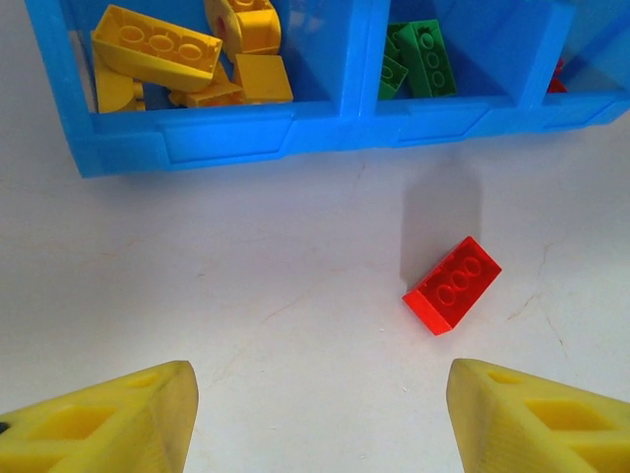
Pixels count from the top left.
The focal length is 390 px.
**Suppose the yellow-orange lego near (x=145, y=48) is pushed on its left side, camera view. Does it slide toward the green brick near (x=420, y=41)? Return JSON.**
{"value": "yes"}

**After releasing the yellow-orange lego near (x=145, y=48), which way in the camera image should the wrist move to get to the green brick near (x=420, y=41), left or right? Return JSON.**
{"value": "right"}

